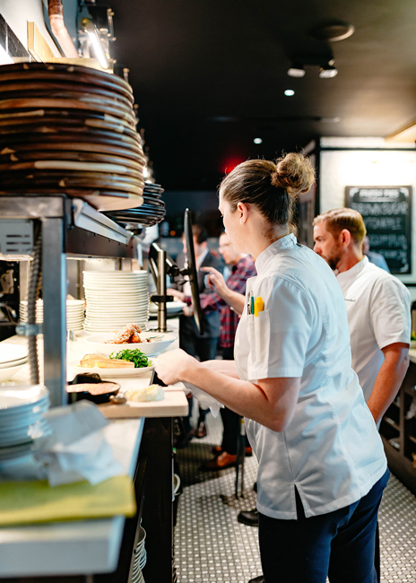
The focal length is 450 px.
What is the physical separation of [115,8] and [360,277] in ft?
7.60

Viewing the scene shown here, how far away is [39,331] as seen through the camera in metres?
0.85

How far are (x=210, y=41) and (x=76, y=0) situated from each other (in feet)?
3.24

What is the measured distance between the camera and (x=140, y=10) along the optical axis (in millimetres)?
2877

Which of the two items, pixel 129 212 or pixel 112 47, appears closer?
pixel 129 212

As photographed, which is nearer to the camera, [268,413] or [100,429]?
[100,429]

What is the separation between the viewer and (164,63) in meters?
3.65

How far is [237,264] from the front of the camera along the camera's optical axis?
370 cm

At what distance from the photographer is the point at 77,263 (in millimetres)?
3150

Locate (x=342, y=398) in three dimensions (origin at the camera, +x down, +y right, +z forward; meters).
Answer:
(0.29, 0.36, 1.19)

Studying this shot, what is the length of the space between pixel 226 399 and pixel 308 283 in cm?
35

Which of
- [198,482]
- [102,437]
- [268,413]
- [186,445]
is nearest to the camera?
[102,437]

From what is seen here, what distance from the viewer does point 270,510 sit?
1.15 metres

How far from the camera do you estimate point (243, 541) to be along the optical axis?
2.38 m

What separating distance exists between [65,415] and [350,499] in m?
0.81

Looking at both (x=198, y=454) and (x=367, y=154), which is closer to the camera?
(x=198, y=454)

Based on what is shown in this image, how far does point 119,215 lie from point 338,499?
1.34 meters

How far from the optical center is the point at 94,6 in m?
2.76

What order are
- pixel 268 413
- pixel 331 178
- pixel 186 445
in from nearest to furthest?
pixel 268 413
pixel 186 445
pixel 331 178

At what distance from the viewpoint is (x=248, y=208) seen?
1.25 m

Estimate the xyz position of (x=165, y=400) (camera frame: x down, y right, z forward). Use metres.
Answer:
(0.27, -0.11, 1.11)

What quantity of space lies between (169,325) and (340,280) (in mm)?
1207

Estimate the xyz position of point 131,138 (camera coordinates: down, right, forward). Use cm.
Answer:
(-34, -17, 100)
